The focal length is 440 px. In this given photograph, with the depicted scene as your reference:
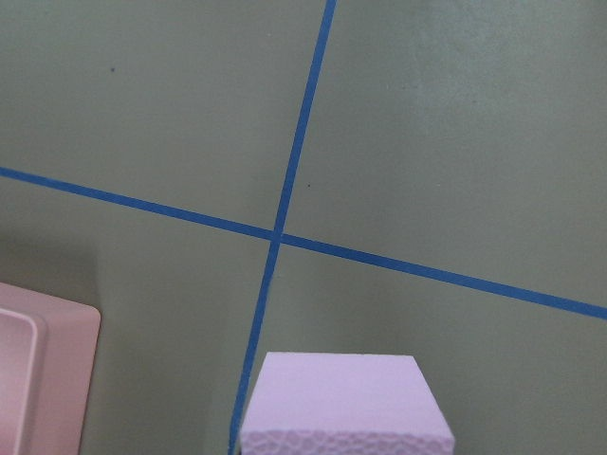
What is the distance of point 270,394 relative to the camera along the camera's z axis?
0.393 feet

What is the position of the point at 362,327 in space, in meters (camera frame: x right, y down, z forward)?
(0.057, 0.098, 0.420)

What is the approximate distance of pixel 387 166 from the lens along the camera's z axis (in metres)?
0.420

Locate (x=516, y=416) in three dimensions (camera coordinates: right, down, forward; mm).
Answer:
(191, 172, 392)

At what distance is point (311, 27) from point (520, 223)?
0.276m

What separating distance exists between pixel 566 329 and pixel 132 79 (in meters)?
0.497

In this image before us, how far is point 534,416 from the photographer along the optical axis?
38.9 cm

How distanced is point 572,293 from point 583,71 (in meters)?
0.198

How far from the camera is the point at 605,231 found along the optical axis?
38.2 cm

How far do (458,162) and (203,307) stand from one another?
29.0cm

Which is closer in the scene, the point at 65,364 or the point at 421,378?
the point at 421,378

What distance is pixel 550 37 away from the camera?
395 millimetres

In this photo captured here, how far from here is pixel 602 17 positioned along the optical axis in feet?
1.269

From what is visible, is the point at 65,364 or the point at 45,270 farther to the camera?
the point at 45,270

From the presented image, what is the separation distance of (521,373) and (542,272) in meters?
0.092

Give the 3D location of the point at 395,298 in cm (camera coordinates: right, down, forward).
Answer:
(8.7, 6.9, 41.5)

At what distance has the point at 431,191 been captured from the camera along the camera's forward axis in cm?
41.1

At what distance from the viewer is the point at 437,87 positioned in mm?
413

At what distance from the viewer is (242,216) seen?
1.466 feet

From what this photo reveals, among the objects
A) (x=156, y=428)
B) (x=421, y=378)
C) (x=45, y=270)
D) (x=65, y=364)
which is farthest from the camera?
(x=45, y=270)

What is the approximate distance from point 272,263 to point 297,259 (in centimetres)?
2.6

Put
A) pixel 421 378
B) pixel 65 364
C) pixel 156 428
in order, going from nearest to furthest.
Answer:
pixel 421 378 < pixel 65 364 < pixel 156 428

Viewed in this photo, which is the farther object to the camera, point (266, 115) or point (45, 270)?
point (45, 270)
